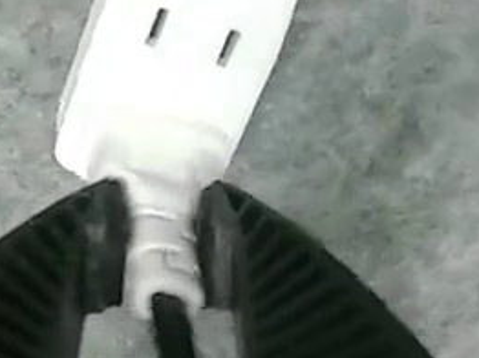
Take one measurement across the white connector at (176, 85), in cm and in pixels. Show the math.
Actual size ≈ 3.1 cm
Edges: (77, 55), (253, 109)
Size in the image = √((253 − 77)² + (109 − 55)²) = 184 px
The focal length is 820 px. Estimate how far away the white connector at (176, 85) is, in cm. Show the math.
Distance = focal length × actual size ÷ size in the image = 820 × 3.1 ÷ 184 = 13.8 cm
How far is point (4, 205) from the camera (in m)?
0.166
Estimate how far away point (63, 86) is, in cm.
15.4
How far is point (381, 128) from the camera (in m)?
0.162
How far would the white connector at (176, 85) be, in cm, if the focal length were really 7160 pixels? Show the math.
Distance = focal length × actual size ÷ size in the image = 7160 × 3.1 ÷ 184 = 120.6 cm
